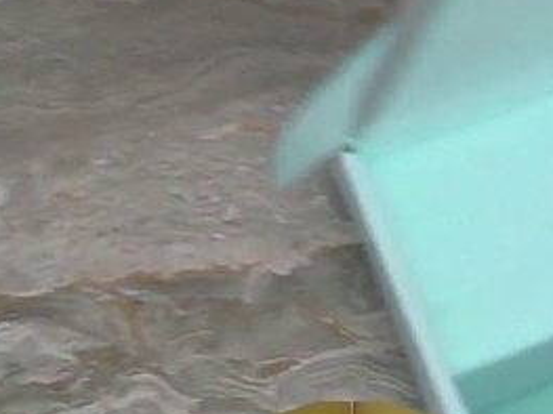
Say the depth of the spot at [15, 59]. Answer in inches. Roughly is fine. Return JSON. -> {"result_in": 12}
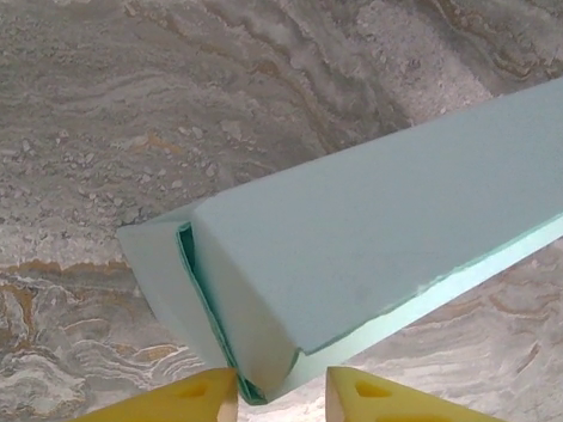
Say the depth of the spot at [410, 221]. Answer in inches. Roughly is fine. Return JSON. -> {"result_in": 4}
